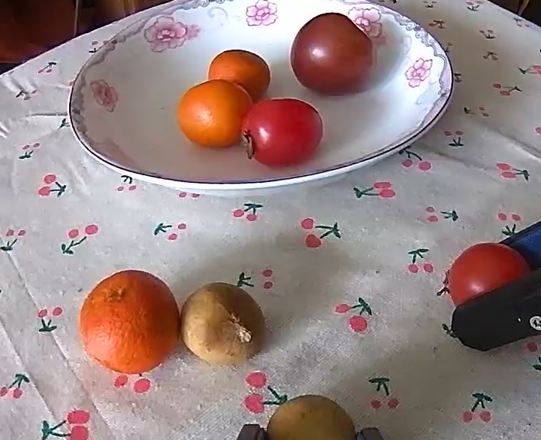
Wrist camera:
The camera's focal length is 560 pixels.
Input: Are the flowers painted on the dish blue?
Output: No, the flowers are pink.
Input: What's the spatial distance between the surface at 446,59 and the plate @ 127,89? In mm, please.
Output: 163
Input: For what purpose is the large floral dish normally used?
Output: Holding or serving food.
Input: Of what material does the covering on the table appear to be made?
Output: It appears to be fabric.
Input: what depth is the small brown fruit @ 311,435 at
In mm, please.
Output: 137
